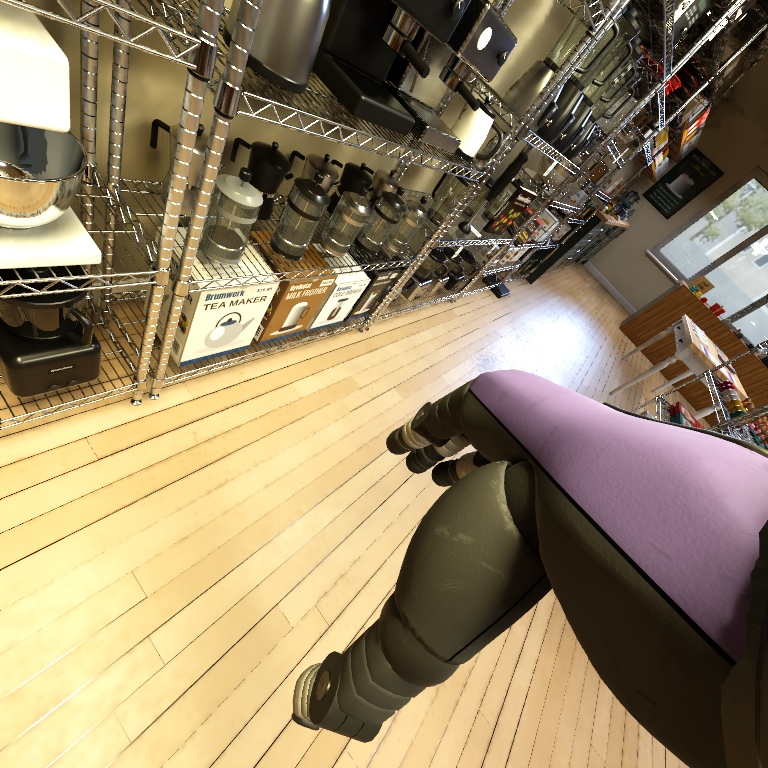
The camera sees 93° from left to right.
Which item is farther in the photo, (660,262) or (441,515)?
(660,262)

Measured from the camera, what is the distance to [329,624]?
103.5 cm

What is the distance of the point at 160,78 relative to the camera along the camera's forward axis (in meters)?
0.81

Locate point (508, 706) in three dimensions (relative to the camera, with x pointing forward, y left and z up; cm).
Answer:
(119.1, -41.0, -106.3)

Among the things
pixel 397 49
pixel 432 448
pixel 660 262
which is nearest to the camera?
pixel 432 448

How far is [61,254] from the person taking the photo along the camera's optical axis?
602mm

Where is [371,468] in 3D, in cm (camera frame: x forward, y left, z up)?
(142.7, 4.9, -33.3)

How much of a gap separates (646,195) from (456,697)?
24.895ft

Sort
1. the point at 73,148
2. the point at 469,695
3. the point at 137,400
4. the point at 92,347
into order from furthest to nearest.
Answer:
the point at 469,695 → the point at 137,400 → the point at 92,347 → the point at 73,148

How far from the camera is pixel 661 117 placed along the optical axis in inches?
86.29

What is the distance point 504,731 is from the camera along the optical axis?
1139 mm

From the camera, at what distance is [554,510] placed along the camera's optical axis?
0.06 m

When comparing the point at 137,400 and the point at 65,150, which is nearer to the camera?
the point at 65,150

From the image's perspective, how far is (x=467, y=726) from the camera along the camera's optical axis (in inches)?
42.77

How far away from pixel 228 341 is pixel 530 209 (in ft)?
8.75

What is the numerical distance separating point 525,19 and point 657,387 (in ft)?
14.09

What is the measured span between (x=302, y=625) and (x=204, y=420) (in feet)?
2.21

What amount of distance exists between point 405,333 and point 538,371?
1.34 m

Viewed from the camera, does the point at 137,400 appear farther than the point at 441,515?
Yes

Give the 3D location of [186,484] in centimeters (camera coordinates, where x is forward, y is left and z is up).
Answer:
(103.4, 56.5, -28.7)

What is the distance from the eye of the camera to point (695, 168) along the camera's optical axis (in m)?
5.57

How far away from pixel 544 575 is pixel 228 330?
1.17 m

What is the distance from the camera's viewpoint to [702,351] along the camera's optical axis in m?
2.98
